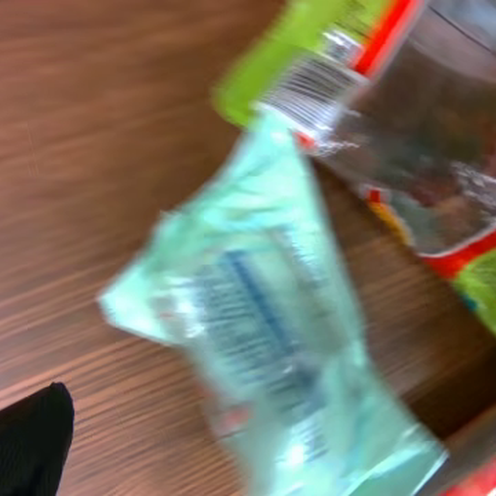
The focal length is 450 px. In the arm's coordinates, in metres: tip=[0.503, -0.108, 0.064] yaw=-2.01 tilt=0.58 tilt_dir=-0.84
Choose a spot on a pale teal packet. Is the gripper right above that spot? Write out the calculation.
Pale teal packet: at (232, 291)
Where the gripper would land: (260, 382)
Gap right in the image ~ -0.008 m
Gap up in the image ~ 0.025 m
Image right, in the arm's axes = (cos(yaw), sin(yaw)) = (cos(-2.01), sin(-2.01)) = (-0.425, -0.905)
Image up, in the arm's axes = (-sin(yaw), cos(yaw)) = (0.905, -0.425)
Move = gap right * image right + gap up * image up = -0.008 * (-0.425, -0.905) + 0.025 * (0.905, -0.425) = (0.026, -0.003) m
Target = tip + move = (0.503, -0.108) + (0.026, -0.003) = (0.529, -0.111) m
Distance to move = sqrt(0.026**2 + (-0.003)**2) = 0.026 m
Lined up (within 0.02 m)? 0.026 >= 0.02, so no
